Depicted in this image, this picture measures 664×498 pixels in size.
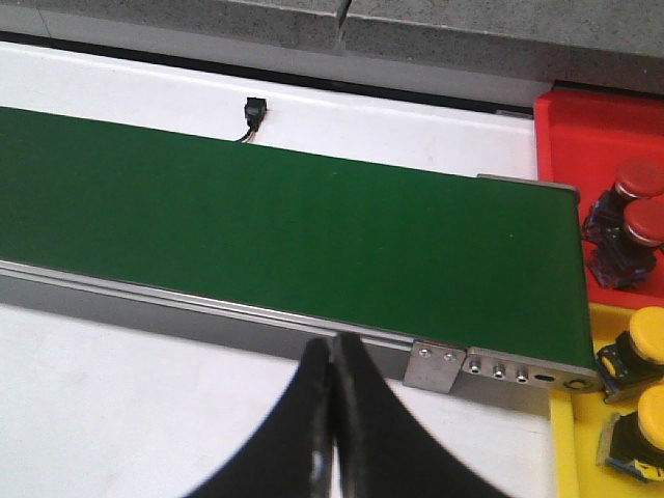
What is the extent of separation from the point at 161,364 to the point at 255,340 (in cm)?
7.5

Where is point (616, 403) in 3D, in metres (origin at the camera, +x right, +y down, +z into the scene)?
(0.196, 0.115, 0.357)

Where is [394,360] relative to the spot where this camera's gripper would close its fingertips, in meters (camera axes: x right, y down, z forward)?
(0.039, 0.051, 0.228)

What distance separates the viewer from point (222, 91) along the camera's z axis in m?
0.57

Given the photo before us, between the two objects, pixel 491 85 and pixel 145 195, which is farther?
pixel 491 85

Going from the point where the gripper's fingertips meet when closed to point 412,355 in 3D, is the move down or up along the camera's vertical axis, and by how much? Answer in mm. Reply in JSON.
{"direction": "down", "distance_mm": 44}

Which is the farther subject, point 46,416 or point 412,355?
point 46,416

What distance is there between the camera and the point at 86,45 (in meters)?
0.62

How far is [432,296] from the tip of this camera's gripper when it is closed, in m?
0.23

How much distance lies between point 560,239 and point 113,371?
339mm

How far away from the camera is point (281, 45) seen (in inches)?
21.28

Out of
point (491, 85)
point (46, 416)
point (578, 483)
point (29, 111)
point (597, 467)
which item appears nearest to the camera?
point (578, 483)

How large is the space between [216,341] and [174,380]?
0.129 feet

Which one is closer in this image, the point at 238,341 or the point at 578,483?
the point at 578,483

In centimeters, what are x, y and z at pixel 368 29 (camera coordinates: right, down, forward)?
(3.2, -20.4, 50.0)

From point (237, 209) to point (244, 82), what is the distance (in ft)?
0.85

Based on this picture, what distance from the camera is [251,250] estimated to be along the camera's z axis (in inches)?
14.06

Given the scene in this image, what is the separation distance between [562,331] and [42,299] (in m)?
0.37

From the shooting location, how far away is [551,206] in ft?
1.25

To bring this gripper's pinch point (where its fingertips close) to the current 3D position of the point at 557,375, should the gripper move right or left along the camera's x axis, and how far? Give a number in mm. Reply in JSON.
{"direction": "right", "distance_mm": 133}

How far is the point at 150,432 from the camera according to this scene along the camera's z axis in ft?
1.16

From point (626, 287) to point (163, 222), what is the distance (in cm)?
36.2

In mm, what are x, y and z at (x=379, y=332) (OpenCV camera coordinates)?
(28, 60, 322)

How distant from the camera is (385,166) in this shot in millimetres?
405

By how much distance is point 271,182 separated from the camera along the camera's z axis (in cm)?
39.6

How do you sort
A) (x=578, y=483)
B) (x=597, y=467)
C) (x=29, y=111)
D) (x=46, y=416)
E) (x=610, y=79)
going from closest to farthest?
1. (x=578, y=483)
2. (x=597, y=467)
3. (x=46, y=416)
4. (x=29, y=111)
5. (x=610, y=79)

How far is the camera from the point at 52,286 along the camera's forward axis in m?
0.36
